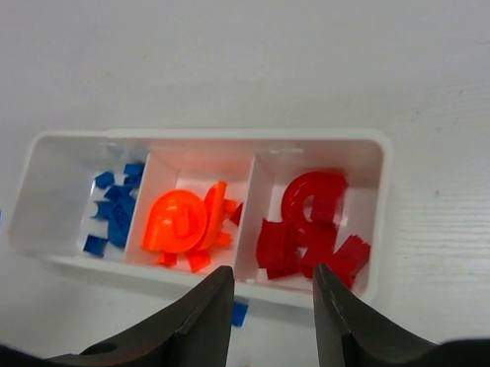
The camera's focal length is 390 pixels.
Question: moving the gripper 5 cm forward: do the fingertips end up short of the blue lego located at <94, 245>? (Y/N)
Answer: Y

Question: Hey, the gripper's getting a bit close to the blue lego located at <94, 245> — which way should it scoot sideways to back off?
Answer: right

